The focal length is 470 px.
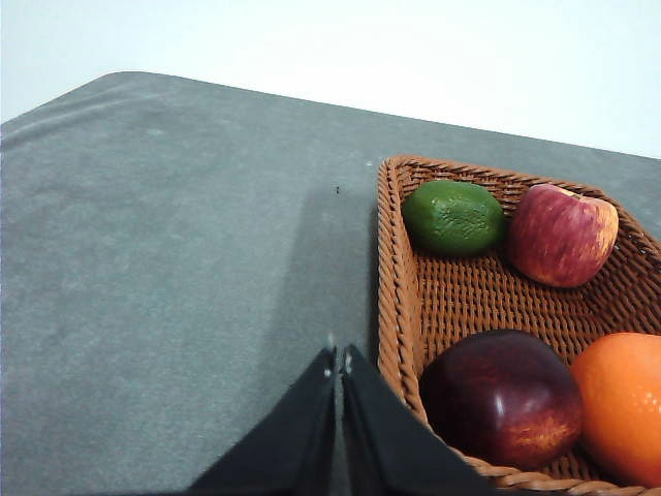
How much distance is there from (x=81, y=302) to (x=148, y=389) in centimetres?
8.5

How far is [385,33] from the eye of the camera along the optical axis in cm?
66.4

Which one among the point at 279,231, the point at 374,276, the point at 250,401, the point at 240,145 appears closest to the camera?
the point at 250,401

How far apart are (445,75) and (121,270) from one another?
54.8 cm

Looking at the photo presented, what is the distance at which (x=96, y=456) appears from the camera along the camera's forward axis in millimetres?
209

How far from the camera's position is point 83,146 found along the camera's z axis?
470 millimetres

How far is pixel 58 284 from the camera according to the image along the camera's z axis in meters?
0.298

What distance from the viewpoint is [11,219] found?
1.143ft

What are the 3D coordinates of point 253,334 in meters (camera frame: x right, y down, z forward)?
(-0.055, 0.053, 0.287)

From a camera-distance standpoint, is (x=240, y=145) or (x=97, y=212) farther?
(x=240, y=145)

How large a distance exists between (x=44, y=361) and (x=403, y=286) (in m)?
0.192

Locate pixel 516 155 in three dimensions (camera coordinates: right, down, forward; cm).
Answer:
(23.7, -12.6, 64.4)

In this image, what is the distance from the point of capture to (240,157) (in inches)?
19.84

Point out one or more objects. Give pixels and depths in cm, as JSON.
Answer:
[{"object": "green fruit", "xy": [452, 217], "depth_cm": 34.1}, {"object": "dark red fruit", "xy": [503, 398], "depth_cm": 19.0}, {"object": "red-yellow apple", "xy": [561, 235], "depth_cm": 32.2}]

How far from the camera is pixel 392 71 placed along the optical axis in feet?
2.272

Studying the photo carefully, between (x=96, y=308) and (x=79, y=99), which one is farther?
(x=79, y=99)

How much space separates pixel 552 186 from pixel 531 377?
195 millimetres

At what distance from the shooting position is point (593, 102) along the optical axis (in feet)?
2.288
